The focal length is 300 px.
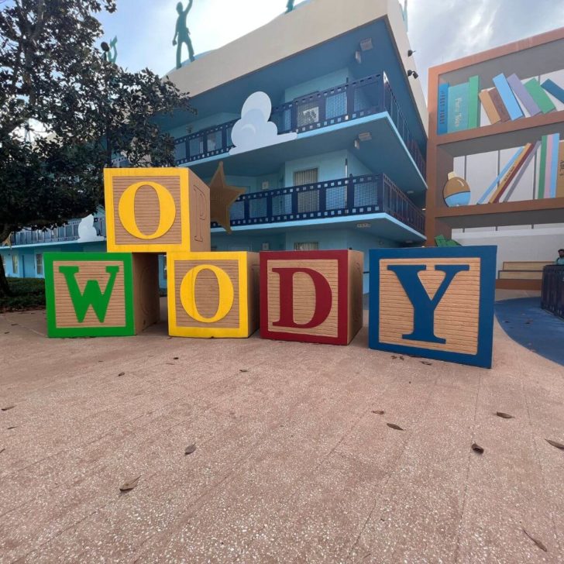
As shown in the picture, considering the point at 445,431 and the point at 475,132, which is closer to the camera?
the point at 445,431

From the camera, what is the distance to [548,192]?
1443 cm

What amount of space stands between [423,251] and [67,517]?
15.2 ft

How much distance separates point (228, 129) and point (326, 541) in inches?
552

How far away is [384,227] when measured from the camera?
12023mm

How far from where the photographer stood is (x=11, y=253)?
1151 inches

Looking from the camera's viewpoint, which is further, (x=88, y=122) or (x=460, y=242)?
(x=460, y=242)

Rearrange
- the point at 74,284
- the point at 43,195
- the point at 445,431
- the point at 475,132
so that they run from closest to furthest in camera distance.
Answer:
the point at 445,431, the point at 74,284, the point at 43,195, the point at 475,132

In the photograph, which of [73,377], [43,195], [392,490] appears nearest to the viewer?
[392,490]

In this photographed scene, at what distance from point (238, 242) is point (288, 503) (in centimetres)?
1401

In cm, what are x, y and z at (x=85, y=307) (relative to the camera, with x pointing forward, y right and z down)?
(600, -399, 53)

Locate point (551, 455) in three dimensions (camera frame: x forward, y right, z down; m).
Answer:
(2.18, 1.98, 1.28)

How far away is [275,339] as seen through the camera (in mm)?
5633

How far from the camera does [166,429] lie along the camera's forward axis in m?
2.52

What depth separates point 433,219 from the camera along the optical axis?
16.5 m

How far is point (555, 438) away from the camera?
2398 millimetres

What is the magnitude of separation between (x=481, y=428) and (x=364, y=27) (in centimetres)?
1144

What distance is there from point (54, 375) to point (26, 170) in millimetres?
9831

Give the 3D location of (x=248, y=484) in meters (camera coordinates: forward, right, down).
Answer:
(1.87, -0.21, 1.28)

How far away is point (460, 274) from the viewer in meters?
4.18

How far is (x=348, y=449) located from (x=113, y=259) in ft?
18.6

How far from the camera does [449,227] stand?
16.9m

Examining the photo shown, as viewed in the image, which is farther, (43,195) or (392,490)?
(43,195)
